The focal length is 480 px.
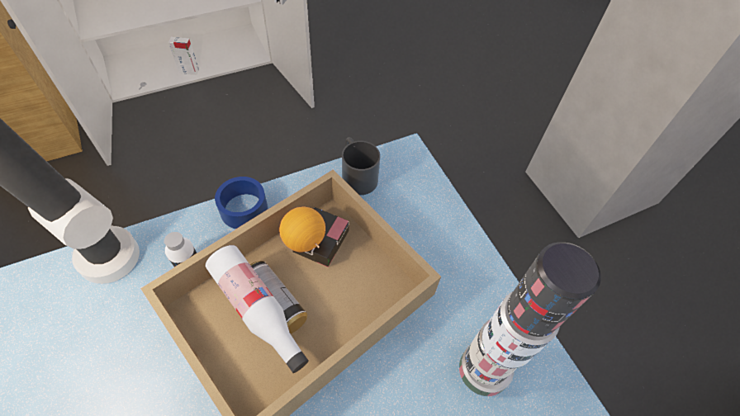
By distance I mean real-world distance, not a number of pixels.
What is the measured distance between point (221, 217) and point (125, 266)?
7.43 inches

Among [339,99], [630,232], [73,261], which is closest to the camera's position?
[73,261]

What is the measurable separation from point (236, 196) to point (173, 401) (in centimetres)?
40.3

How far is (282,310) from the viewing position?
77.4 cm

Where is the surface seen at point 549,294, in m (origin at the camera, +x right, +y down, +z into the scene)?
(0.186, 0.089, 0.498)

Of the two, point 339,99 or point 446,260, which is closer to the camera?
point 446,260

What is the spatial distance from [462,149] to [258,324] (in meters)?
1.496

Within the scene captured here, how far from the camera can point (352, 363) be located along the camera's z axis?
0.810 m

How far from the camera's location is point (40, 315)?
0.833 m

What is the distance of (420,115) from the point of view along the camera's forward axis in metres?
2.161

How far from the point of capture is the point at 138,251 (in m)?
0.899

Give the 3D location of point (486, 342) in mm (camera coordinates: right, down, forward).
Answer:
(161, 187, 665)

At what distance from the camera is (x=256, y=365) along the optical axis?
0.798 metres

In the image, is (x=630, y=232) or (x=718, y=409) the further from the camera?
(x=630, y=232)

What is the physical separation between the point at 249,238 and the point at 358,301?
0.759 ft

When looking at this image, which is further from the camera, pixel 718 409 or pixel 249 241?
pixel 718 409

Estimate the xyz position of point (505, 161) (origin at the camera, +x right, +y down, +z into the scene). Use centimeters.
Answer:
(57.0, -19.7, 203.2)

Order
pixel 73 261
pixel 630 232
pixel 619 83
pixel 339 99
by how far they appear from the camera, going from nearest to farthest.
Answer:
pixel 73 261
pixel 619 83
pixel 630 232
pixel 339 99

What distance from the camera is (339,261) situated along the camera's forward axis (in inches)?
35.95

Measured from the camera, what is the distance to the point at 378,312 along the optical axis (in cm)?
85.9

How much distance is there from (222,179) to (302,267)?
1135 millimetres

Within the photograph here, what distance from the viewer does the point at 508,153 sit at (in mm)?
2056

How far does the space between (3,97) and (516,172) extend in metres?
1.914
